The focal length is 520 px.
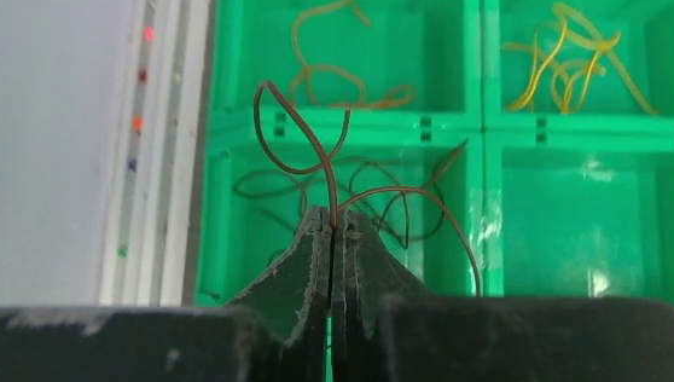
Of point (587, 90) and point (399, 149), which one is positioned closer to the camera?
point (399, 149)

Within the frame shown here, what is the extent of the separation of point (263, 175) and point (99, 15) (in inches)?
7.01

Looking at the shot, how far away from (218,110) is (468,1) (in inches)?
7.17

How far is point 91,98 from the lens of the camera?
1.285ft

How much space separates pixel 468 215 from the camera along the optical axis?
0.313m

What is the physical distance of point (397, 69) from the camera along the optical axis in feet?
1.296

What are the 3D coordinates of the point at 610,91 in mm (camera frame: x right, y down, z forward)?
(214, -78, 395)

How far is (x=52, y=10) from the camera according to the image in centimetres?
33.1

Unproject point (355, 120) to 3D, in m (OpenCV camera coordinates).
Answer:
(0.012, -0.043, 0.316)

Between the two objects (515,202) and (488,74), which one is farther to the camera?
(515,202)

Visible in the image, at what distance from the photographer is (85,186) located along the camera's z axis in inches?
15.50

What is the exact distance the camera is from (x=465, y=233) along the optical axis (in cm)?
31.5

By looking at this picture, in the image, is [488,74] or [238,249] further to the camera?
[238,249]

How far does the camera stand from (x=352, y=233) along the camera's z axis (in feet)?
0.384

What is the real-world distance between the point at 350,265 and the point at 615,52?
39.1 cm

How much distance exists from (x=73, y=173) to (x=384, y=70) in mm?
240

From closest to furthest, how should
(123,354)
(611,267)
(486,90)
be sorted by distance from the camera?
(123,354), (486,90), (611,267)

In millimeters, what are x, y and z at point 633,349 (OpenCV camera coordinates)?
(19, 10, 33)

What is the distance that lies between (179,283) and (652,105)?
0.387 meters

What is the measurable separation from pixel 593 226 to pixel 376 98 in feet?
0.619

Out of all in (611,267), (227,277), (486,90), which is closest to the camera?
(486,90)

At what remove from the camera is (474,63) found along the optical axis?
12.62 inches

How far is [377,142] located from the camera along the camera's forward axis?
0.316 meters
